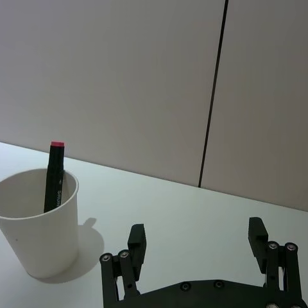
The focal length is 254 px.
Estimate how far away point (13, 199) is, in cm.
29.4
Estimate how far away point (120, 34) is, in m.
0.396
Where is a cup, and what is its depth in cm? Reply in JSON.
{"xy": [35, 231], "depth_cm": 25.4}
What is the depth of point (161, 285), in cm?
32.8
